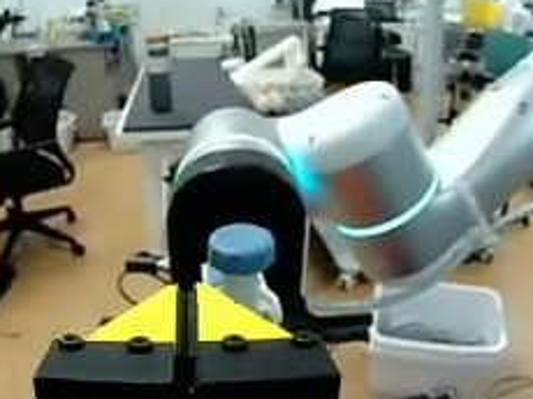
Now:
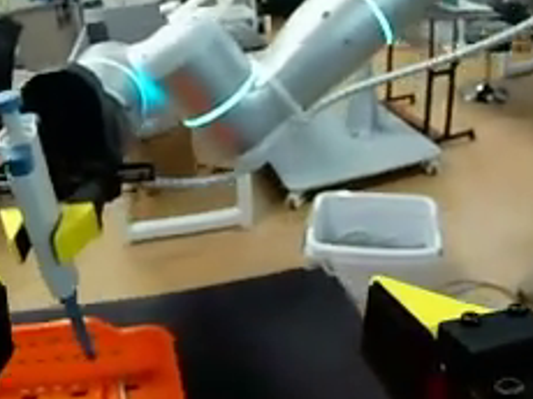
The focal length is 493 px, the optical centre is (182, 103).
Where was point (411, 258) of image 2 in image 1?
[473, 356]
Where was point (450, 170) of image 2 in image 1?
[505, 258]
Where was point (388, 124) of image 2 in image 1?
hidden
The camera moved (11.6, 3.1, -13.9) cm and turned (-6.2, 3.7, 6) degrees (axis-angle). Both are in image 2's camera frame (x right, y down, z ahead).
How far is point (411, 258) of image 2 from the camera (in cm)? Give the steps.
Same point in image 1: (473, 356)
Lens distortion: too large to triangulate
Depth by eye ≈ 127.2 cm
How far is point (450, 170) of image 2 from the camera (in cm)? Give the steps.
Same point in image 1: (505, 258)
Lens distortion: too large to triangulate
Depth by eye ≈ 212.8 cm
